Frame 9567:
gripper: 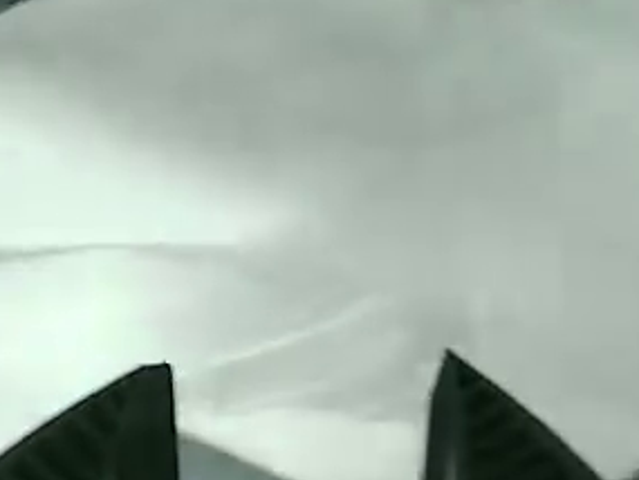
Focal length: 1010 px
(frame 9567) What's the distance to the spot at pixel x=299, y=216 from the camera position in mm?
202
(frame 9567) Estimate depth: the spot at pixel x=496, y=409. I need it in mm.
120
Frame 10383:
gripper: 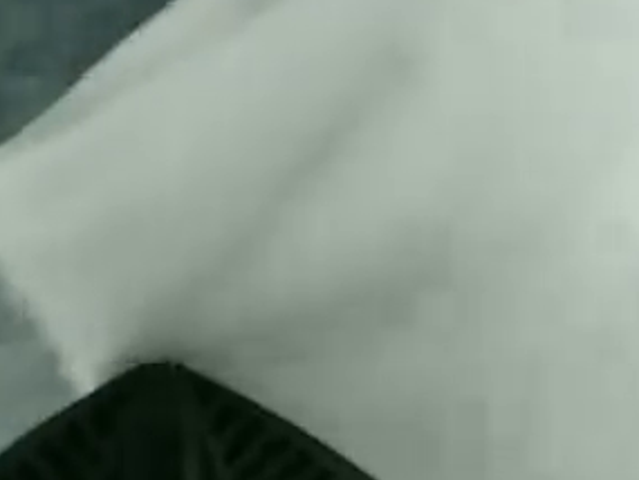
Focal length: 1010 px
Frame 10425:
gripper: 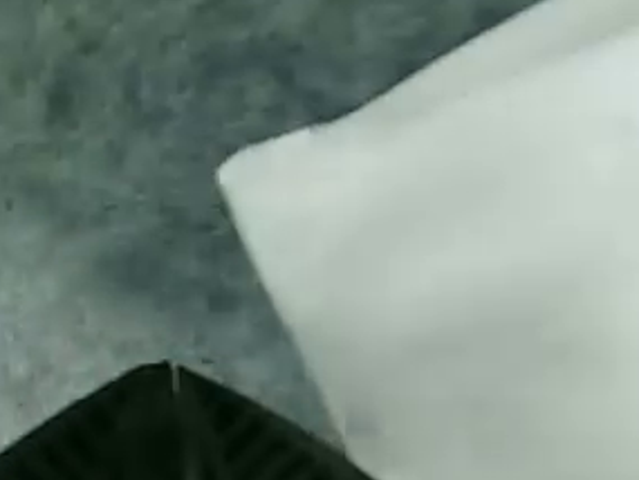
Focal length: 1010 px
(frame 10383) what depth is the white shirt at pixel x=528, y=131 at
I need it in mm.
122
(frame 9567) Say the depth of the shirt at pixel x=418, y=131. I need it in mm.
198
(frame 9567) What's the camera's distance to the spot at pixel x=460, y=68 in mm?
195
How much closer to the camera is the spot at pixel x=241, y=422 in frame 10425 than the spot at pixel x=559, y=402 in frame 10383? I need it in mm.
22
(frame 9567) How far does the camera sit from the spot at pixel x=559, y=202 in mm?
204
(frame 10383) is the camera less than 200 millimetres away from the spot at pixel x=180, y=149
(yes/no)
Yes.
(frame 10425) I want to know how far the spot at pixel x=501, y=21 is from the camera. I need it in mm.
126
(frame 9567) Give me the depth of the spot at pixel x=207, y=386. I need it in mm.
212
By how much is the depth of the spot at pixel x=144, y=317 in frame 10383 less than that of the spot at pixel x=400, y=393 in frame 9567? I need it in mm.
90
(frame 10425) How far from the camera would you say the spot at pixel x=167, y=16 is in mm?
125
